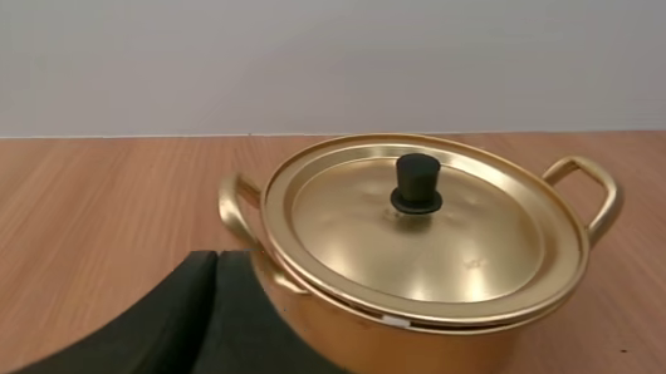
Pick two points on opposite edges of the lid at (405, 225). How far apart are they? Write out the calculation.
Real size ≈ 16.4 cm
Endpoints: (265, 189), (583, 271)
Size in pixels = √((583 − 265)² + (271 − 189)²) = 328 px
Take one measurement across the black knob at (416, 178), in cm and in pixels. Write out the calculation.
Real size ≈ 3.2 cm
Endpoints: (416, 153), (416, 213)
Size in pixels = 213 − 153 = 60 px
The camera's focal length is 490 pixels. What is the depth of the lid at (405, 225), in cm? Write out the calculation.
Depth = focal length × real size ÷ size in pixels = 490 × 16.4 ÷ 328 = 24.5 cm
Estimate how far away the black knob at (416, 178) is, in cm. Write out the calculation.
Depth = focal length × real size ÷ size in pixels = 490 × 3.2 ÷ 60 = 26.1 cm
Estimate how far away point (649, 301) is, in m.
0.299
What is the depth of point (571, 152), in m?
0.463
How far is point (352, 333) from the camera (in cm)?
23.4
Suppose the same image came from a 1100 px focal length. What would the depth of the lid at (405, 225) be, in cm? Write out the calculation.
Depth = focal length × real size ÷ size in pixels = 1100 × 16.4 ÷ 328 = 55.0 cm
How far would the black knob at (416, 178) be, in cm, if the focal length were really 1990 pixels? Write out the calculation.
Depth = focal length × real size ÷ size in pixels = 1990 × 3.2 ÷ 60 = 106.1 cm
